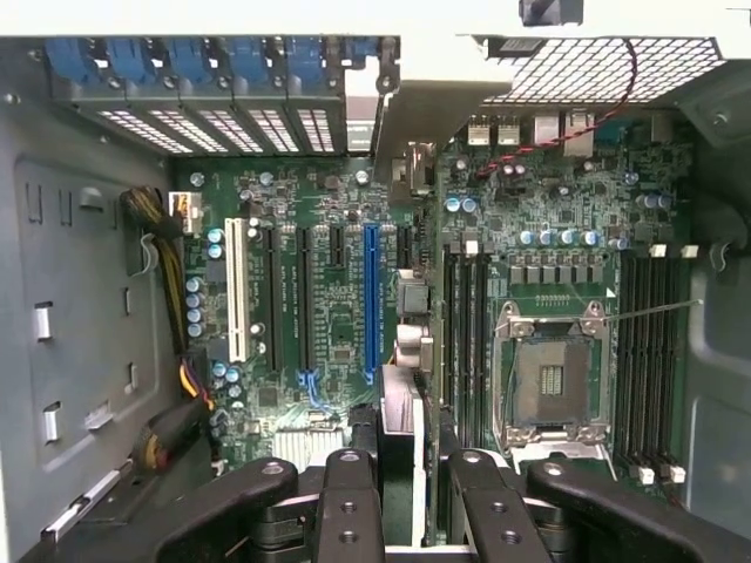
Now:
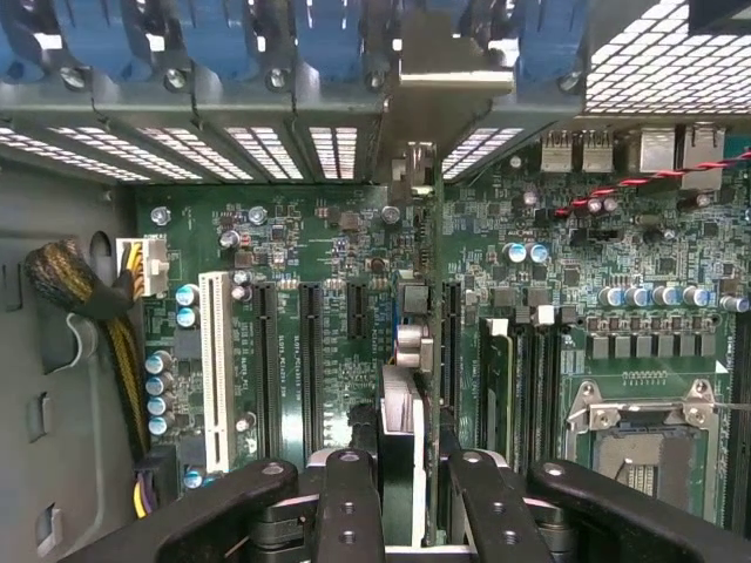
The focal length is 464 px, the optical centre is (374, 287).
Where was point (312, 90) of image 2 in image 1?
[297, 88]
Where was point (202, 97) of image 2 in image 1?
[237, 92]
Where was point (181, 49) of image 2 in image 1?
[226, 67]
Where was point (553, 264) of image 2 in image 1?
[482, 214]
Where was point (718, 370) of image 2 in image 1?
[608, 294]
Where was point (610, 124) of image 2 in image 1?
[512, 111]
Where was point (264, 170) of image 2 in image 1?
[272, 145]
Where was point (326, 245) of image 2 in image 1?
[315, 200]
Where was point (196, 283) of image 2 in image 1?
[222, 227]
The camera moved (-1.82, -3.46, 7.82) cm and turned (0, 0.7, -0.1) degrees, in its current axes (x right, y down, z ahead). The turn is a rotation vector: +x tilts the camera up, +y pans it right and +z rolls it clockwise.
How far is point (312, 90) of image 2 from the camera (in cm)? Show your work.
Same point in image 1: (297, 88)
Lens distortion: small
Without the rotation = (297, 88) rotated by (0, -0.7, 0.1) degrees = (292, 87)
Shift in x = 292 - 312 = -20 px
Pixels from centre = 292 - 374 = -82 px
Depth = (focal length · move right - pixels from centre · move ahead) / shift = (464 · (-1.82) - (-82) · 7.82) / (-20) = (-844.48 - (-641.24)) / (-20) = -203.24 / (-20) = 10.2 cm
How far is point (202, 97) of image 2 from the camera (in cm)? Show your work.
Same point in image 1: (237, 92)
Lens distortion: small
Without the rotation = (237, 92) rotated by (0, -0.7, 0.1) degrees = (231, 91)
Shift in x = 231 - 202 = 29 px
Pixels from centre = 231 - 374 = -143 px
Depth = (focal length · move right - pixels from centre · move ahead) / shift = (464 · (-1.82) - (-143) · 7.82) / 29 = (-844.48 - (-1118.26)) / 29 = 273.78 / 29 = 9.4 cm
